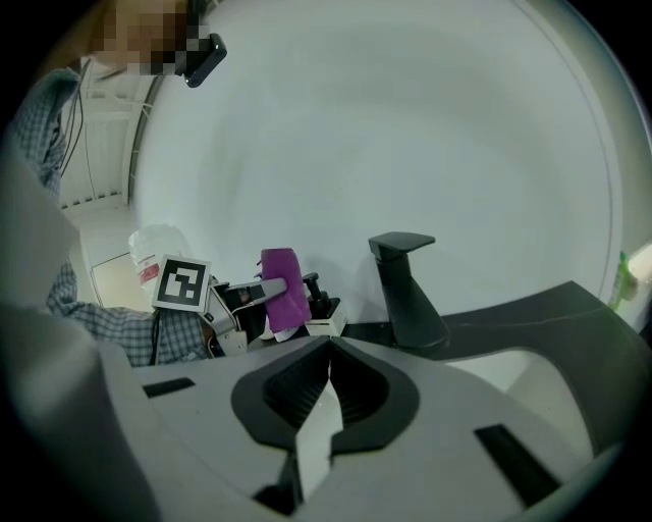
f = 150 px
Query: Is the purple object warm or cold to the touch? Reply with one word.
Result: Unknown
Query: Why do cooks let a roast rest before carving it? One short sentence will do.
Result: Resting helps the meat keep more of its juices when it is cut.
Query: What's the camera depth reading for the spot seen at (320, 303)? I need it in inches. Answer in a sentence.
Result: In camera coordinates, the spot seen at (320, 303) has a depth of 12.1 inches.
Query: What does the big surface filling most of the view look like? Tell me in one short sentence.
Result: It is a plain, smooth, pale surface.
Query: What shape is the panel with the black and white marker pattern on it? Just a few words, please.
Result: a flat square
